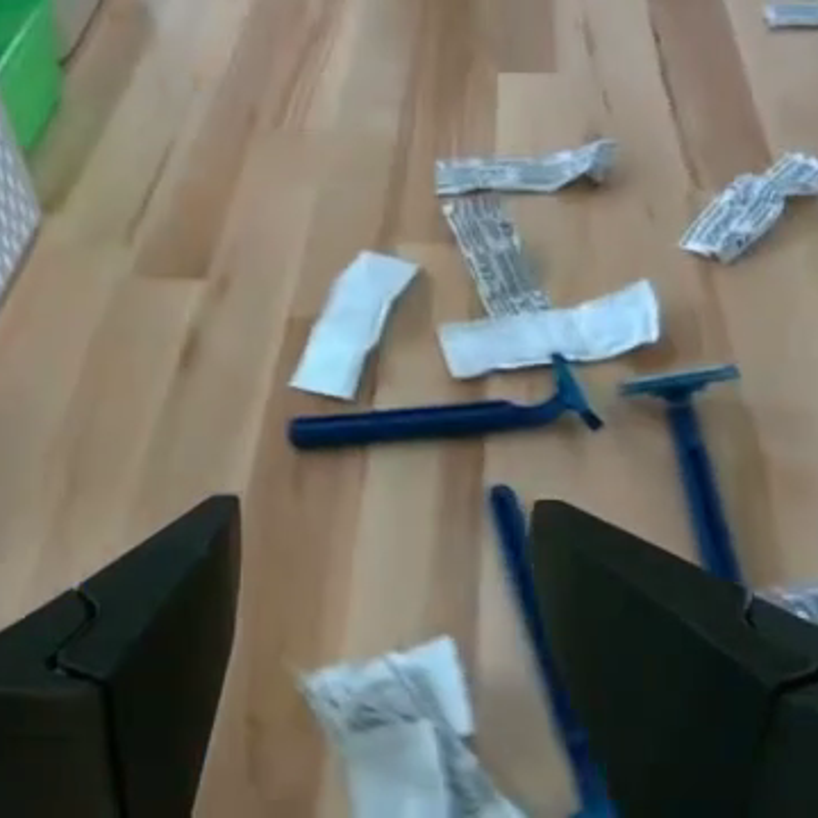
Does the TCP fall short of the crumpled white sachet @ 385,705 after 51 millimeters along its heading? Reply YES or NO.
Answer:
YES
